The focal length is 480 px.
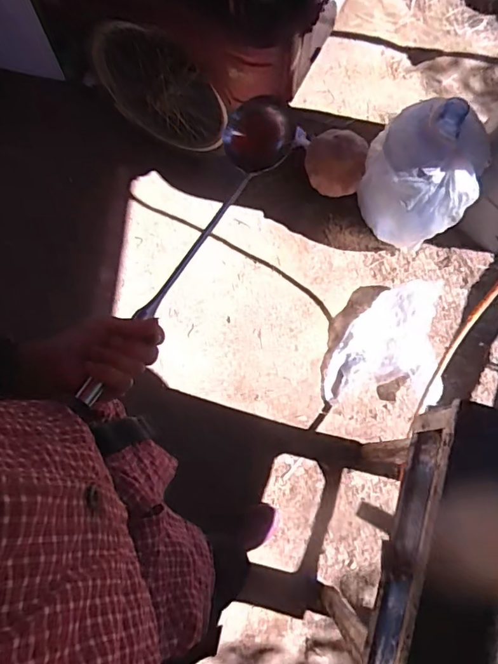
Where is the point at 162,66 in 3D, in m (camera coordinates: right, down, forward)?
(-0.233, -0.715, 1.297)

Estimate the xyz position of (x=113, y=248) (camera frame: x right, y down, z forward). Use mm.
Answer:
(-439, -270, 1562)

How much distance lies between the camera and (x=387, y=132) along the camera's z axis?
127.7cm

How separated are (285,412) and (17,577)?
47.69 inches

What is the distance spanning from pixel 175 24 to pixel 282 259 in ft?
2.26

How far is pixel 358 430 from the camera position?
55.14 inches

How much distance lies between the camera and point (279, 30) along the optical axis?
3.481 ft

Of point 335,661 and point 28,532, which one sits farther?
point 335,661

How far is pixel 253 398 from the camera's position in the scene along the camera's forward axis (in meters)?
1.42

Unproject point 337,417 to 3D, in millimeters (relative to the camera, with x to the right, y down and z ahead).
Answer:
(258, 249, 1404)

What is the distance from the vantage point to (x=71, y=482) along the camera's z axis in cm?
27.2

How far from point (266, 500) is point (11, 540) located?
3.936ft

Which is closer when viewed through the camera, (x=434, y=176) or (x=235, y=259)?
(x=434, y=176)

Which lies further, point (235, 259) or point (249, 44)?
point (235, 259)

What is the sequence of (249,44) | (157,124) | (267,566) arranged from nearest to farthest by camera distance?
1. (249,44)
2. (267,566)
3. (157,124)

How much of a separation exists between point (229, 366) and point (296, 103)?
0.95 meters

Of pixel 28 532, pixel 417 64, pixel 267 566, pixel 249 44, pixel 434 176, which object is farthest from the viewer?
pixel 417 64

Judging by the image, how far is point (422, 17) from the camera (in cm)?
181.2

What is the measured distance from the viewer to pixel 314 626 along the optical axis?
1.27 metres

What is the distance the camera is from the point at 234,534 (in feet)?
3.23

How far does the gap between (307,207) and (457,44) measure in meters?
0.86

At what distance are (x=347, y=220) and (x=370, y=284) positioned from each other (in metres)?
0.22

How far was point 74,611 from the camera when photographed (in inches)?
9.38
